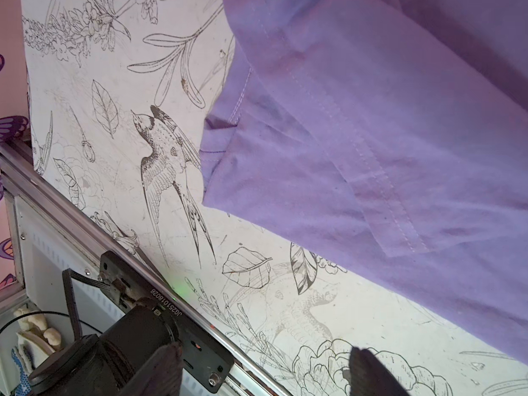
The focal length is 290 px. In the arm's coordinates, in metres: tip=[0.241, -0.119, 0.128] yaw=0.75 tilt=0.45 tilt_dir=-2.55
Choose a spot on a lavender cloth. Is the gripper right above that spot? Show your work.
Lavender cloth: at (370, 146)
Where the gripper would land: (341, 214)
Gap right in the image ≈ 0.013 m
Gap up in the image ≈ 0.045 m
Image right, in the arm's axes = (cos(yaw), sin(yaw)) = (cos(0.75), sin(0.75)) = (0.732, 0.682)
Image up, in the arm's axes = (-sin(yaw), cos(yaw)) = (-0.682, 0.732)
Move = gap right × image right + gap up × image up = 0.013 × (0.732, 0.682) + 0.045 × (-0.682, 0.732) = (-0.021, 0.042) m
Target = tip + move = (0.241, -0.119) + (-0.021, 0.042) = (0.220, -0.077) m
Length of the move = √((-0.021)² + 0.042²) = 0.047 m
Lined up (within 0.02 m)? 0.047 ≥ 0.02, so no
